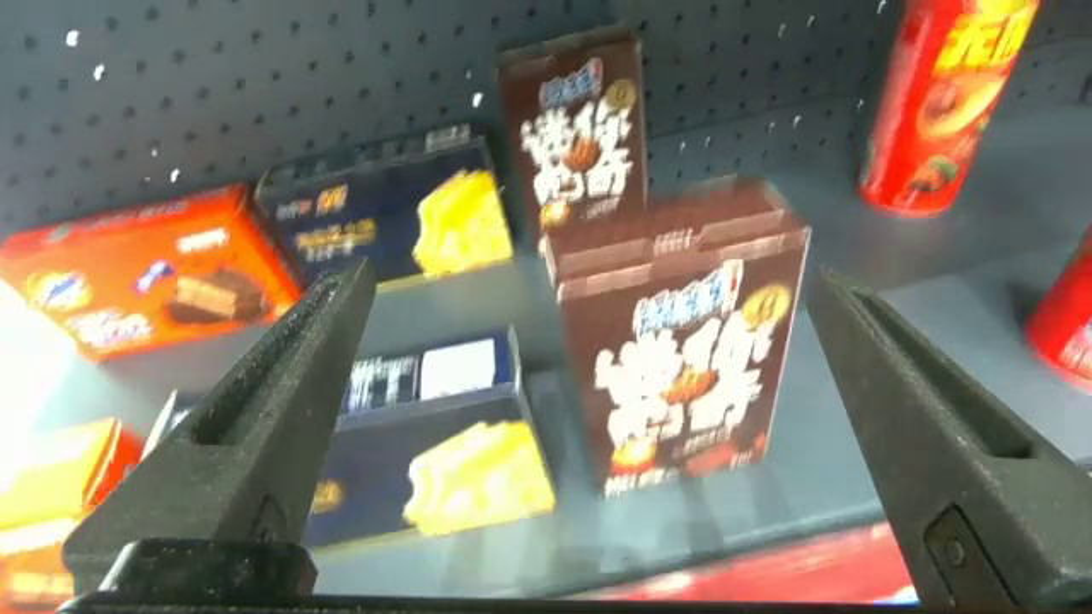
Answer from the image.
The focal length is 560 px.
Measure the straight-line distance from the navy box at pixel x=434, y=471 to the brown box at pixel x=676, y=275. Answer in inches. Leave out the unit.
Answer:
5.6
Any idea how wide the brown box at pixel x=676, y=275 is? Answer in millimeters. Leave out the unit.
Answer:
89
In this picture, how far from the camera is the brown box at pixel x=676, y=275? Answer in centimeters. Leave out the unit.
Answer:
19.5
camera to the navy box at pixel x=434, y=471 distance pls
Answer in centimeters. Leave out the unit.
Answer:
25.5
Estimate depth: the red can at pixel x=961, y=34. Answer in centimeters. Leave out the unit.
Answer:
32.5
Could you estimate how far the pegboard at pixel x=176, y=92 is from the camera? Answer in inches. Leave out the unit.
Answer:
14.1
